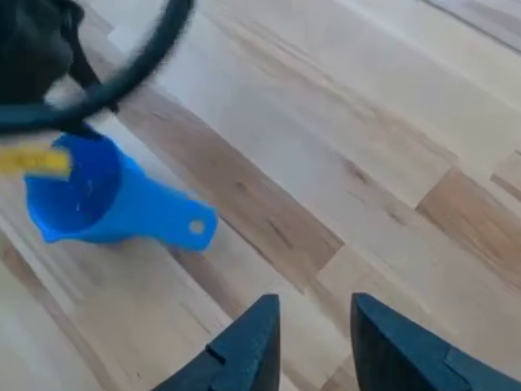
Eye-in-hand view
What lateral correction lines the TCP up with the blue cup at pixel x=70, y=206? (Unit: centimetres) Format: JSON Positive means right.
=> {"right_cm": -15.1}
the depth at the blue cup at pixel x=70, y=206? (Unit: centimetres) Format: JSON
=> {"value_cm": 28.5}
